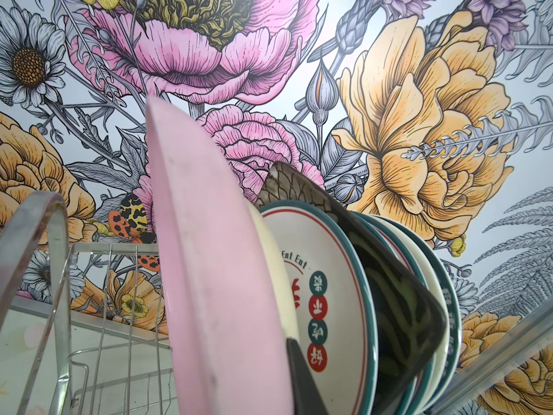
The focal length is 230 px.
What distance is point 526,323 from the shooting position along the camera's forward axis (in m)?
0.534

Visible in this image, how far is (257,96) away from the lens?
35.0 centimetres

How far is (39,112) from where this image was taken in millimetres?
342

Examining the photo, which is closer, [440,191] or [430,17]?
[430,17]

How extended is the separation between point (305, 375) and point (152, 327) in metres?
0.582

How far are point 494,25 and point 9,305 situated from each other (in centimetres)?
53.7

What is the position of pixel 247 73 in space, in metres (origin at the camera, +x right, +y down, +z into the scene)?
(-0.042, -0.176, 0.338)

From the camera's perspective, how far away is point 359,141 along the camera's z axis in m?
0.381

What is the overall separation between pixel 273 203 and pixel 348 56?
24.2cm

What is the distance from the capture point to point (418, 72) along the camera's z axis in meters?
0.348

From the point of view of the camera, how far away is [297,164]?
1.277 feet

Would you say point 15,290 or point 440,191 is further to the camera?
point 440,191

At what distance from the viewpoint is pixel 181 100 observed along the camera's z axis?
0.346 m

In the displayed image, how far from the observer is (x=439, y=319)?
0.362 feet

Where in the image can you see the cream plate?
[277,280]

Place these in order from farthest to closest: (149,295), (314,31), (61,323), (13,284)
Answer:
(149,295), (314,31), (61,323), (13,284)

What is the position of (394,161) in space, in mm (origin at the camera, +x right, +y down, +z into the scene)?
(195, -69, 395)

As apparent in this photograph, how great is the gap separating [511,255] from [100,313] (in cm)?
87.0

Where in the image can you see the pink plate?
(216, 251)
